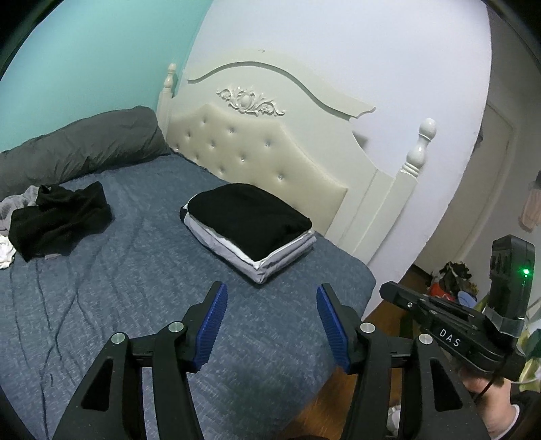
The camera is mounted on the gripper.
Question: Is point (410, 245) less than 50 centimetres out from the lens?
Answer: Nope.

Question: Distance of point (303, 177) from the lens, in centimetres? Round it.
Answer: Roughly 74 centimetres.

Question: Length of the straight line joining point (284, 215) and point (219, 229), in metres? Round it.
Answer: Roughly 0.17 metres.

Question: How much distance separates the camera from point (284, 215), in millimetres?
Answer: Roughly 533 millimetres.

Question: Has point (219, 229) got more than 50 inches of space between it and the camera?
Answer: Nope.

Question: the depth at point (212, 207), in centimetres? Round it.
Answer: Roughly 55 centimetres.

